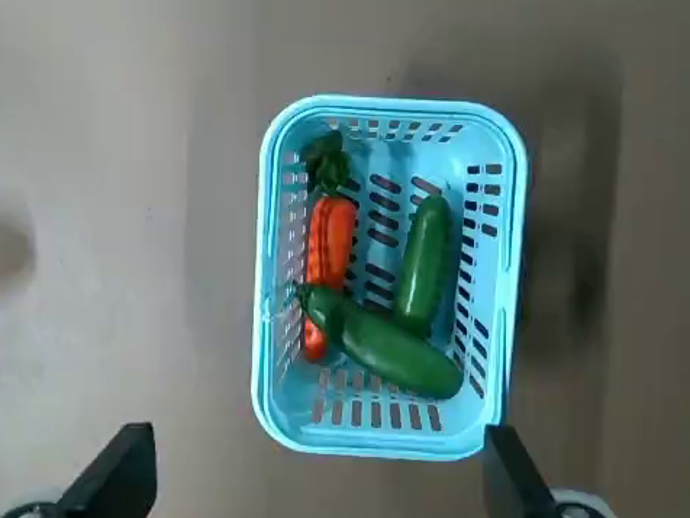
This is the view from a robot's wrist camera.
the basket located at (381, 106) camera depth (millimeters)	406
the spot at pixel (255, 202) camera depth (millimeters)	574
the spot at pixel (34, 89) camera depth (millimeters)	564
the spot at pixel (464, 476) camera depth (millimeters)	610
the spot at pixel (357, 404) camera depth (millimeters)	509
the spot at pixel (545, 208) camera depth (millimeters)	564
